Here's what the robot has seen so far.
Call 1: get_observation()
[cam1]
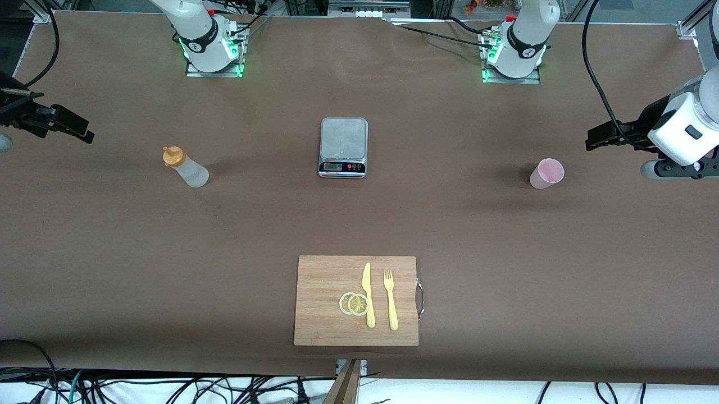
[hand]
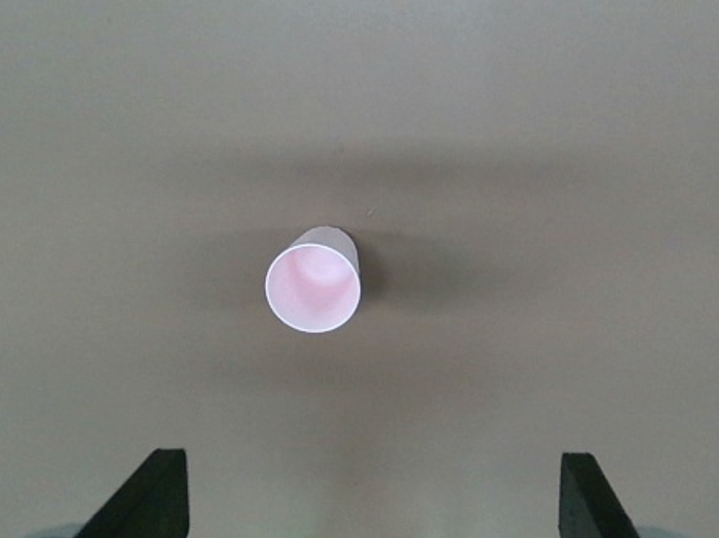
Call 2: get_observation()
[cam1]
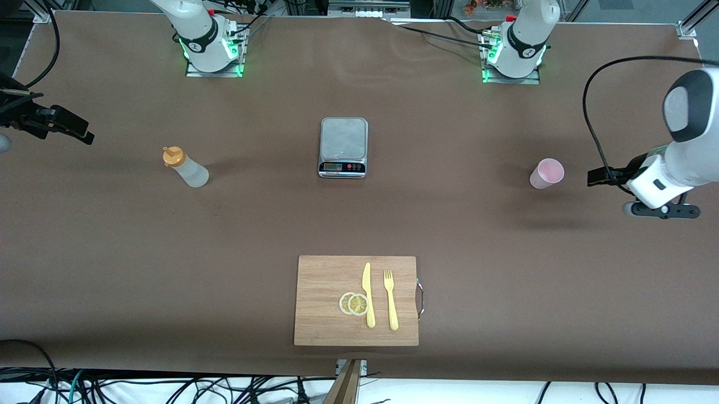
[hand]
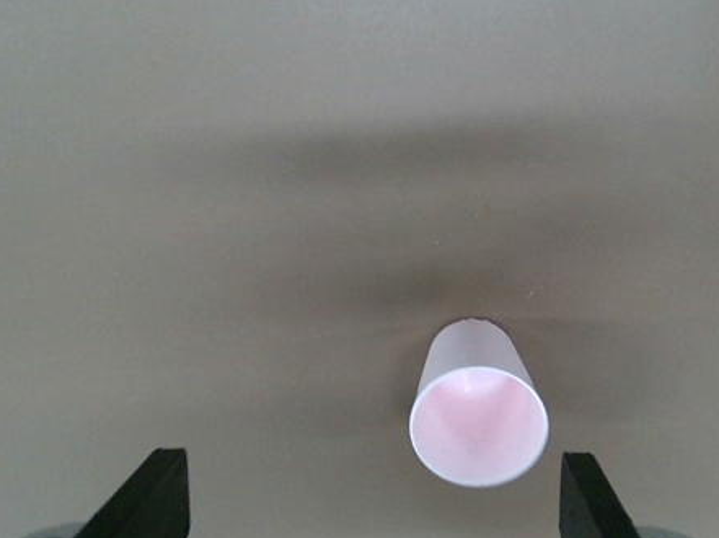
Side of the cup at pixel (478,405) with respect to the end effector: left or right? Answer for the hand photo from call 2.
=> Right.
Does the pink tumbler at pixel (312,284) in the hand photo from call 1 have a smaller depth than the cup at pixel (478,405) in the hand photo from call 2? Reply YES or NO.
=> NO.
